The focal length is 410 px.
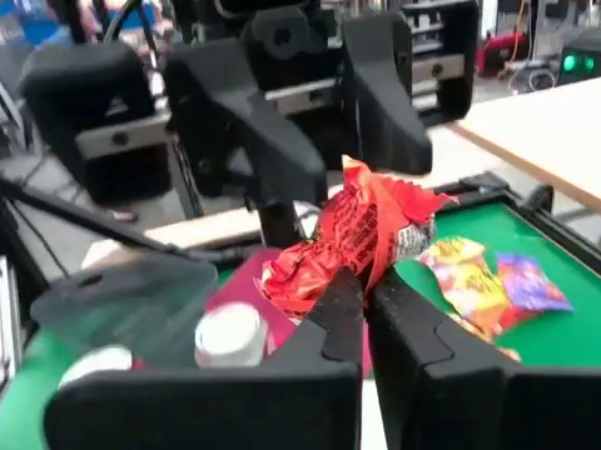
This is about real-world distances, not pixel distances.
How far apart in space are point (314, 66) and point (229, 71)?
0.048m

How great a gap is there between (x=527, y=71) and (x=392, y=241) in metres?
3.919

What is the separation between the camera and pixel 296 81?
179 millimetres

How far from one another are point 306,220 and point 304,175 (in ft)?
1.573

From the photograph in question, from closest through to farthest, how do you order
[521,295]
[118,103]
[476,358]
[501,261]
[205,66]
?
[476,358] → [205,66] → [118,103] → [521,295] → [501,261]

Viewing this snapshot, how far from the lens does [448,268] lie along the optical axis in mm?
511

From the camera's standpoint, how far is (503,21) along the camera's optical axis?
3641mm

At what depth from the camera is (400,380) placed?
0.239 feet

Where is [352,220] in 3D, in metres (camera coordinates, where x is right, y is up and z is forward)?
(0.013, 0.001, 0.105)

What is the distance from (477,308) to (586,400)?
0.459 metres

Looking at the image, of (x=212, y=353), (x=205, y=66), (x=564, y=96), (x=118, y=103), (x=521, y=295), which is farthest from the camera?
(x=564, y=96)

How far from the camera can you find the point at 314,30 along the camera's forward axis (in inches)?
6.98

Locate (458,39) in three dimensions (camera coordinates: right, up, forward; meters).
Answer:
(0.075, 0.088, 0.188)

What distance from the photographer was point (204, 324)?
1.156 ft

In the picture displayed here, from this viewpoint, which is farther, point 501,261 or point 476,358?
point 501,261

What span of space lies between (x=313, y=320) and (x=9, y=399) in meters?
0.567

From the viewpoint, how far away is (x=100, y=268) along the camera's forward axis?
580 millimetres

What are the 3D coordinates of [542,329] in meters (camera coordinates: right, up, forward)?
(0.262, -0.113, 0.427)

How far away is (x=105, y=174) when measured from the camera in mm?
177

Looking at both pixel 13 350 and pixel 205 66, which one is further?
pixel 13 350

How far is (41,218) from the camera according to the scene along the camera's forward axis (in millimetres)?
600

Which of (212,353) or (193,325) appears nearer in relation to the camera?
(212,353)

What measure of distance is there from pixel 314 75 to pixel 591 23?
13.716 ft
